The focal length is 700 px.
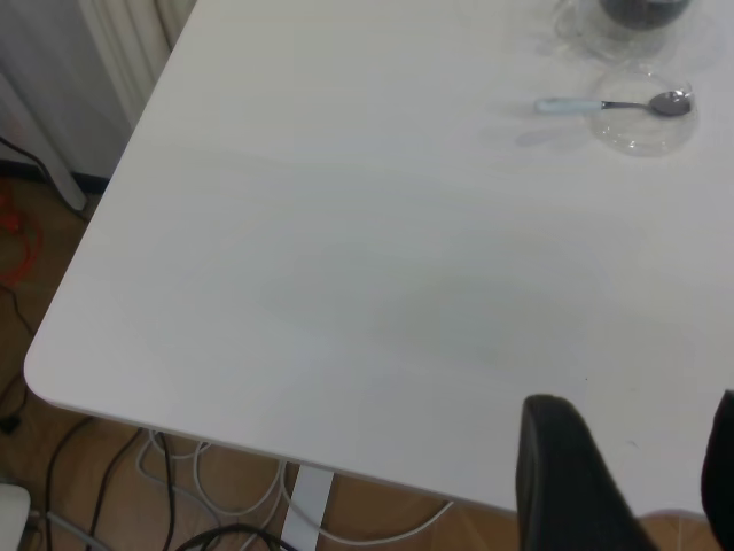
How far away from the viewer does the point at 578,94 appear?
1.928ft

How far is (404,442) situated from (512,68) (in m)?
0.333

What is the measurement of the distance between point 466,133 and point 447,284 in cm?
13.7

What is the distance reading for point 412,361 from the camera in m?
0.494

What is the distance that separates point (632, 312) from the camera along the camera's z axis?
0.504 metres

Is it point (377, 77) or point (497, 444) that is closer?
point (497, 444)

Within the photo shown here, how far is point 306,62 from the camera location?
0.611m

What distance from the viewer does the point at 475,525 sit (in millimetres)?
1282

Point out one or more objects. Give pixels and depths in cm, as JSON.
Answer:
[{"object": "spoon", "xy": [607, 106], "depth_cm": 57.5}]

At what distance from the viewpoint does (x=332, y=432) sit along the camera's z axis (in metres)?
0.474

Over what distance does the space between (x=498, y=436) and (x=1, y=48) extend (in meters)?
0.989

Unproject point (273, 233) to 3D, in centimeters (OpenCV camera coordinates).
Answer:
(-7.8, -3.9, 54.0)

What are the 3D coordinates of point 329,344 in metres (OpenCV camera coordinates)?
(-0.032, 0.044, 0.500)

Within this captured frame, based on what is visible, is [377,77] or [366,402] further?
[377,77]

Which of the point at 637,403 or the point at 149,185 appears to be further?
the point at 149,185

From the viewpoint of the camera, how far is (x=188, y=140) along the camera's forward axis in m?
0.579

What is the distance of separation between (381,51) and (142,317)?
0.303 metres

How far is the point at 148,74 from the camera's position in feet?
2.612
